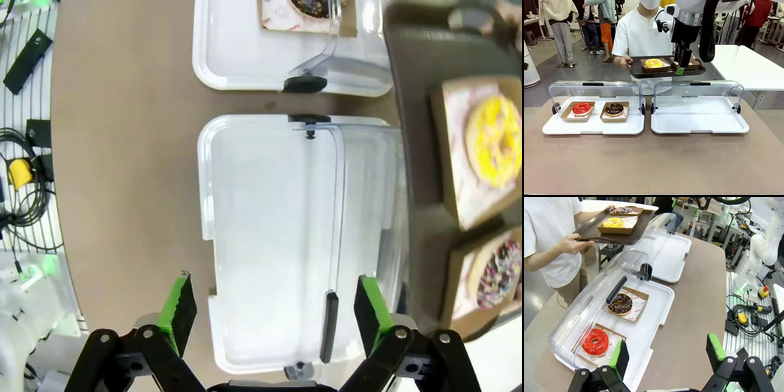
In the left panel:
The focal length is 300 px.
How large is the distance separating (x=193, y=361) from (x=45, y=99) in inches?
25.00

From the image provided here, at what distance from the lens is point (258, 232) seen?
1.518ft

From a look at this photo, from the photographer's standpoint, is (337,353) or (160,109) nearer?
(160,109)

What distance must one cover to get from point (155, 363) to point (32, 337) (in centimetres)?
61.4

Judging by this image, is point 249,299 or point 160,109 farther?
point 249,299

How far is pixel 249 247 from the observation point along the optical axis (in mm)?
467

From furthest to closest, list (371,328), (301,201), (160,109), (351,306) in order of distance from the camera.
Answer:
(351,306) → (301,201) → (160,109) → (371,328)

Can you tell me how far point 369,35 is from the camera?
390 mm

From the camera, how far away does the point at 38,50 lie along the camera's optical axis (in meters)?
0.453

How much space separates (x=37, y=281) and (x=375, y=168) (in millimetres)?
754

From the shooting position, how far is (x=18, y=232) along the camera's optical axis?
0.544 meters

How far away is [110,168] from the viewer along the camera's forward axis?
1.362 feet

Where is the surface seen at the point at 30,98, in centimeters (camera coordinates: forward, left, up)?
(48.5, 51.6, 23.3)

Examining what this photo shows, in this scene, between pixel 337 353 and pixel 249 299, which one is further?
pixel 337 353

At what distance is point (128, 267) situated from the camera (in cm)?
45.7

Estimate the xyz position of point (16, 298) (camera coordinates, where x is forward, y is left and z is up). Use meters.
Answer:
(0.461, 0.535, -0.208)

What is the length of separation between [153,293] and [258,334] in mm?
206

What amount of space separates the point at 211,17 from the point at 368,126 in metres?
0.293

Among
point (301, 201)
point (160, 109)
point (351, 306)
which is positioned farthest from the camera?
point (351, 306)

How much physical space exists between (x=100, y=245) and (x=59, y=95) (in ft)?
0.841

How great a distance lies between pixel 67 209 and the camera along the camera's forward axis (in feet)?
1.374

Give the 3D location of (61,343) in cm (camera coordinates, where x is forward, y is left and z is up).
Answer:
(144.0, 128.7, -89.9)

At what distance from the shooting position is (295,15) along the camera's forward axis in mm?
377
